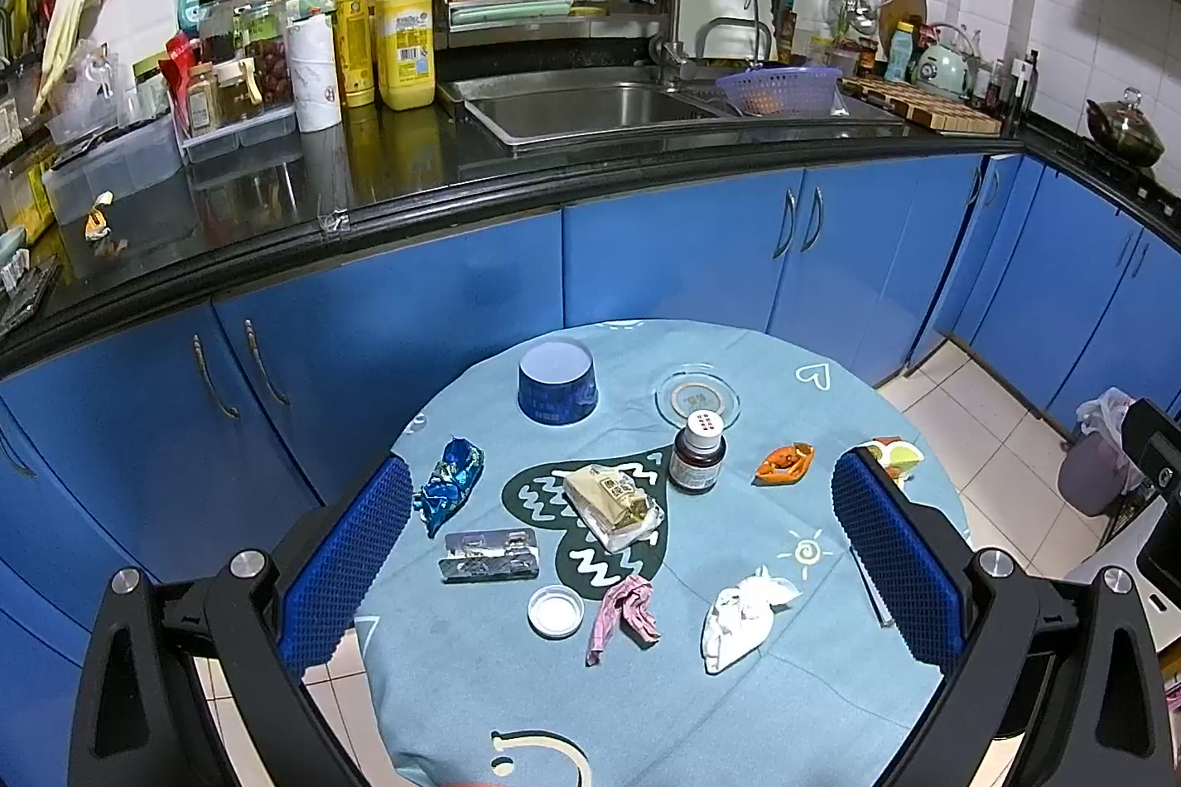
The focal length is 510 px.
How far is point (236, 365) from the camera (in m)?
0.41
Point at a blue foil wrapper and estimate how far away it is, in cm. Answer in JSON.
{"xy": [450, 484], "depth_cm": 39.1}
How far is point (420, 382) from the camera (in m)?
0.54
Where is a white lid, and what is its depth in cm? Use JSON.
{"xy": [555, 612], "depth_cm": 32.7}
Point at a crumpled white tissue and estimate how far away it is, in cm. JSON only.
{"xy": [744, 615], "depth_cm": 31.2}
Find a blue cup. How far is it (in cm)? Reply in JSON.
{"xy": [557, 383], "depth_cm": 45.4}
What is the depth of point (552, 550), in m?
0.37
